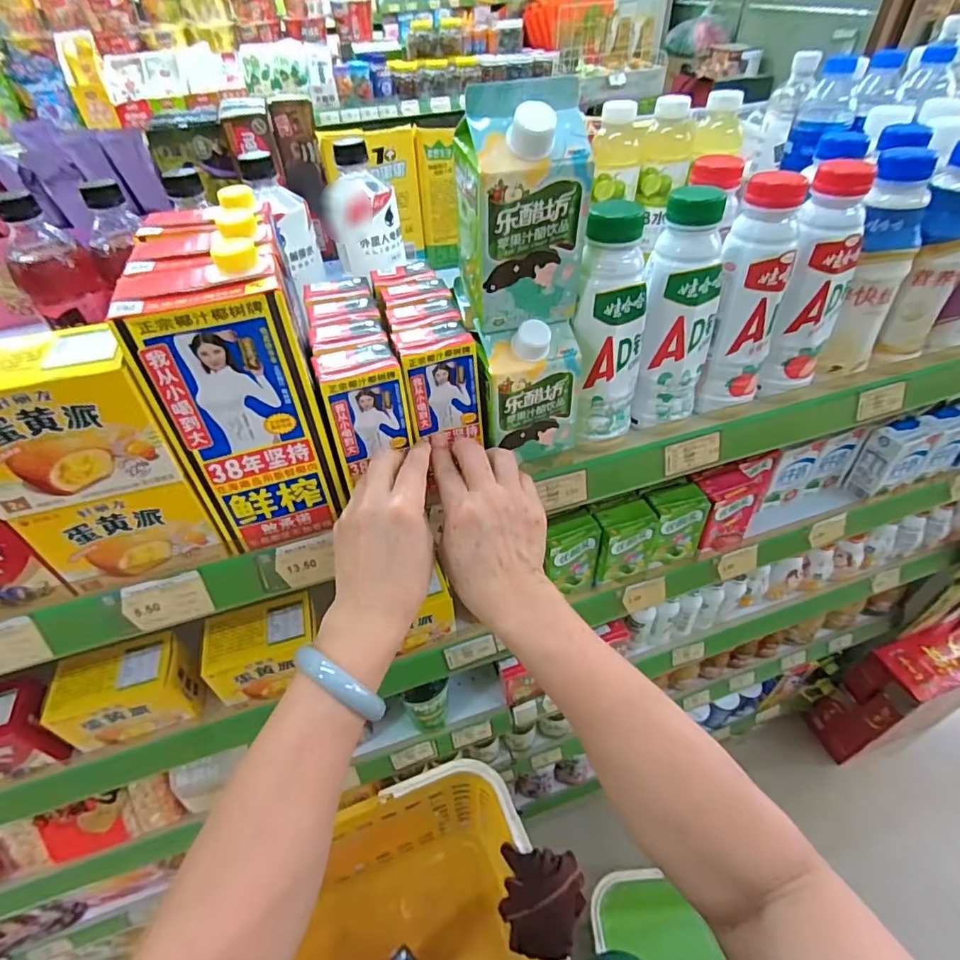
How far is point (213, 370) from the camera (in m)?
0.329
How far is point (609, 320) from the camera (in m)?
0.387
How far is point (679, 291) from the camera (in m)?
0.403
